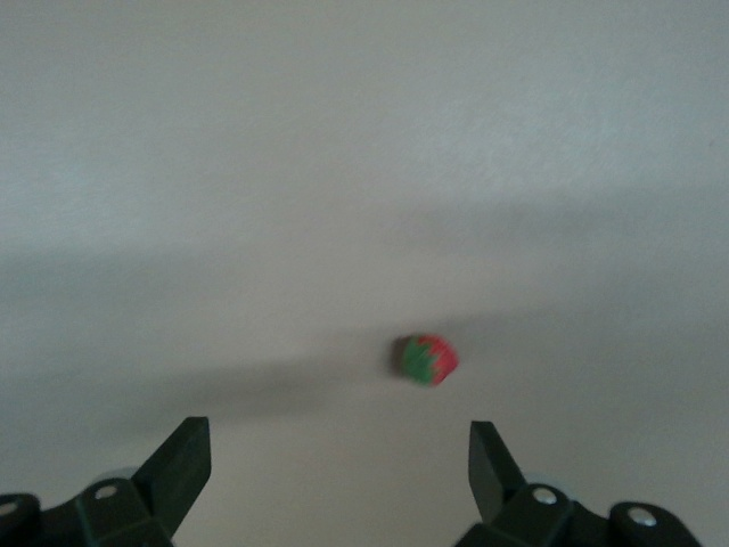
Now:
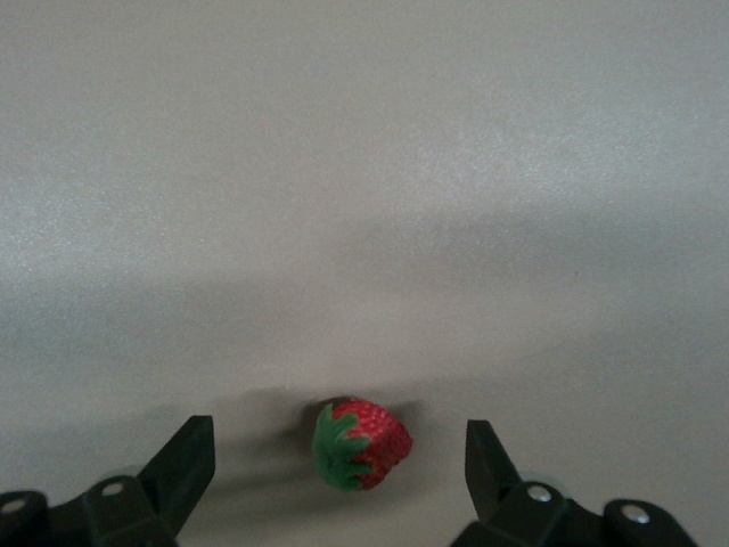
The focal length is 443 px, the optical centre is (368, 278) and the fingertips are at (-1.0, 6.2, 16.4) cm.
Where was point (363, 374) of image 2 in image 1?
[412, 313]
